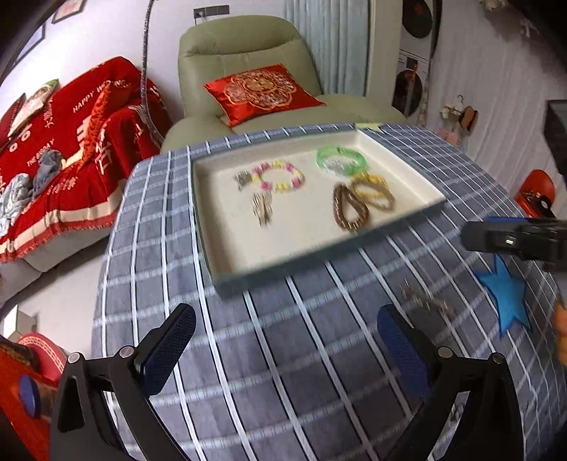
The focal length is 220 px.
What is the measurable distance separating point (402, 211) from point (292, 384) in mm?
228

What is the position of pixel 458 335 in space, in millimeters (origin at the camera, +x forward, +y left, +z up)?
(142, -161, -87)

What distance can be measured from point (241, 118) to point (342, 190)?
26.93 inches

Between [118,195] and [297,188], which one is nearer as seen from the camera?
[297,188]

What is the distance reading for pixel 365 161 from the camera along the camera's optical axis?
0.298m

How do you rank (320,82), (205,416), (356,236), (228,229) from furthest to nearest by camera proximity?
(320,82)
(228,229)
(356,236)
(205,416)

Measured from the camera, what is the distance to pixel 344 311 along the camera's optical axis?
0.170 m

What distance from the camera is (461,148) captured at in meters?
1.537

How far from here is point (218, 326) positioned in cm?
16.3

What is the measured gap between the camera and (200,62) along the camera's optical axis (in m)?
0.771

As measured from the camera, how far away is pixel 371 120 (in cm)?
71.2

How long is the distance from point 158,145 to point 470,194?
931 millimetres

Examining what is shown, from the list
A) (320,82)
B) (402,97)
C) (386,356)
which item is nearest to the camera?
(386,356)

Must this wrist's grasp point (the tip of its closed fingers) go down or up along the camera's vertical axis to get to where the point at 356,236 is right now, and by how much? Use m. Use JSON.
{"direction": "up", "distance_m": 0.040}

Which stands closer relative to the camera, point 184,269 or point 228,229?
point 184,269

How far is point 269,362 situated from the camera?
0.145m

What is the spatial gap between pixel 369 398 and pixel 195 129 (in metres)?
0.767

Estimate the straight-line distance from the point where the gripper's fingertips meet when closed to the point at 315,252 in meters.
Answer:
0.055

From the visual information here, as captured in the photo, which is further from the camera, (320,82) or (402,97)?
(402,97)

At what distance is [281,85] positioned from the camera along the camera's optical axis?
77.5 cm

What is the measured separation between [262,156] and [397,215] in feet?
0.688

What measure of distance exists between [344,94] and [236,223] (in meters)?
1.067

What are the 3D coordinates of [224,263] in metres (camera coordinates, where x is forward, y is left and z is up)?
(0.199, 0.057, -0.019)

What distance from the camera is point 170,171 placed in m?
0.322

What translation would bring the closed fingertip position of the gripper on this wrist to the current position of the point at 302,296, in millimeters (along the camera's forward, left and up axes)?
(50, -14, -11)

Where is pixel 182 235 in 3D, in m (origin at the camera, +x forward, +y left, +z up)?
(0.227, 0.117, 0.007)

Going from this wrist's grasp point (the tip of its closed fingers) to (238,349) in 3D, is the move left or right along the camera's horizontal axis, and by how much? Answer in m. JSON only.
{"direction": "left", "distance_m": 0.036}
